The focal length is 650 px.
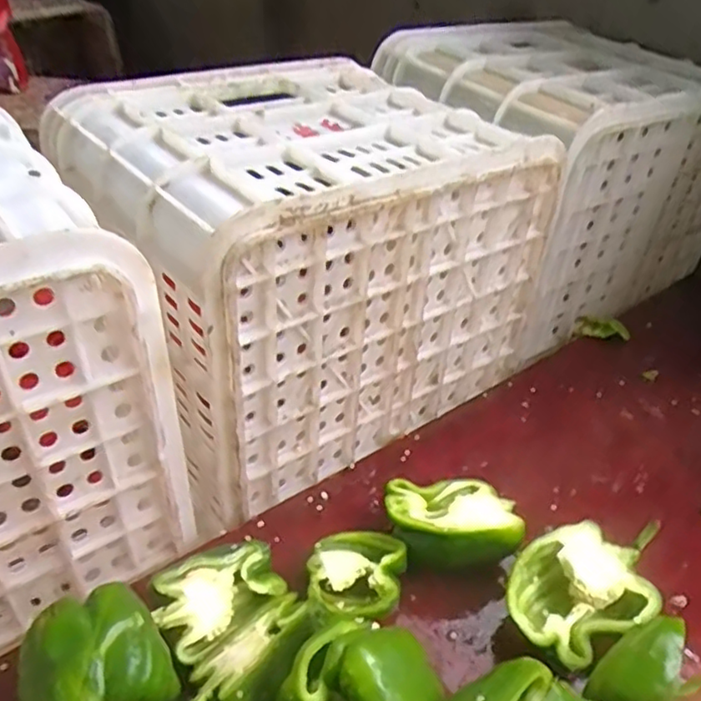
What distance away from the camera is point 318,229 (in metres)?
0.423

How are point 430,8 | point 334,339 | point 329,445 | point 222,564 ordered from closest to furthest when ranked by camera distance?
point 222,564, point 334,339, point 329,445, point 430,8

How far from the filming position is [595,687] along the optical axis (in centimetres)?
34.5

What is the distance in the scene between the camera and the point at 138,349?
37.9 centimetres

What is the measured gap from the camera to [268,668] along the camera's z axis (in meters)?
0.351

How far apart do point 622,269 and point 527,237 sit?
24.4 centimetres

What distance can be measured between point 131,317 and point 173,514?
0.539 feet

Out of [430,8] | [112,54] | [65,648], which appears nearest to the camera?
[65,648]

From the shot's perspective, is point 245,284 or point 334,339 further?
point 334,339

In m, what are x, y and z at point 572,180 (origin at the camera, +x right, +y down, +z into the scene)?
(0.198, -0.151, 0.579)

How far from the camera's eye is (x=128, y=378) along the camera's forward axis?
383 millimetres

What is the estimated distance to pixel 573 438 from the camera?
56.2cm

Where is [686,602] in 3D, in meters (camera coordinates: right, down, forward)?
(0.224, 0.168, 0.435)

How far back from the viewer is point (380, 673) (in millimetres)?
326

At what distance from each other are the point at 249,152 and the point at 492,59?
0.339 metres

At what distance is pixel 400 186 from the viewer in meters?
0.451

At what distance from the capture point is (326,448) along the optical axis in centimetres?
55.0

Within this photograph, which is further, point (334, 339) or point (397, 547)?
point (334, 339)

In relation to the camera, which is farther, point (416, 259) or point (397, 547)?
point (416, 259)

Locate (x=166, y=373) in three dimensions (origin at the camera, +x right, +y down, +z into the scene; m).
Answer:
(-0.114, 0.014, 0.405)

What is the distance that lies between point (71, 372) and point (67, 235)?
81 millimetres

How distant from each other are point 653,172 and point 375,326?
373 mm

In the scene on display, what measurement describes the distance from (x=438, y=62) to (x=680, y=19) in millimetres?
336
